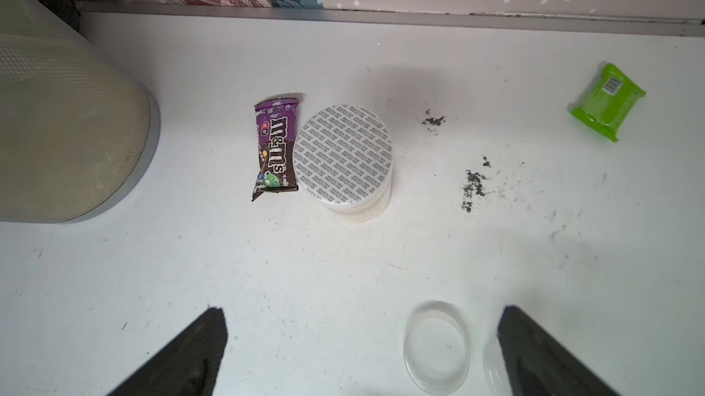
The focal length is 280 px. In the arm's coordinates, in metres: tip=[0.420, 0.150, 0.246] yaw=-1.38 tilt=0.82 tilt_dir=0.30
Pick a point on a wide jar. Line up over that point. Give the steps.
Wide jar: pixel (342, 157)
Where the gripper would land: (388, 286)
Offset right in the image ≈ -0.031 m
Offset up in the image ≈ 0.096 m
Image right, in the arm's axes = (cos(yaw), sin(yaw)) = (cos(-1.38), sin(-1.38)) = (0.190, -0.982)
Image up, in the arm's axes = (-sin(yaw), cos(yaw)) = (0.982, 0.190)
Move = offset right × image right + offset up × image up = -0.031 × (0.190, -0.982) + 0.096 × (0.982, 0.190) = (0.088, 0.049) m
Goal = tip + move = (0.420, 0.150) + (0.088, 0.049) = (0.508, 0.199) m
Distance to move = √(0.088² + 0.049²) = 0.101 m
Lined up before the move (within 0.02 m)? 0.101 ≥ 0.02, so no
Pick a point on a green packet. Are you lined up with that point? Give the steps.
Green packet: pixel (608, 102)
Where the gripper would land: (388, 286)
Offset right in the image ≈ 0.264 m
Offset up in the image ≈ 0.193 m
Image right, in the arm's axes = (cos(yaw), sin(yaw)) = (cos(-1.38), sin(-1.38)) = (0.190, -0.982)
Image up, in the arm's axes = (-sin(yaw), cos(yaw)) = (0.982, 0.190)
Move = offset right × image right + offset up × image up = 0.264 × (0.190, -0.982) + 0.193 × (0.982, 0.190) = (0.240, -0.223) m
Goal = tip + move = (0.420, 0.150) + (0.240, -0.223) = (0.660, -0.073) m
Distance to move = √(0.240² + (-0.223)²) = 0.328 m
Lined up (within 0.02 m)? 0.328 ≥ 0.02, so no
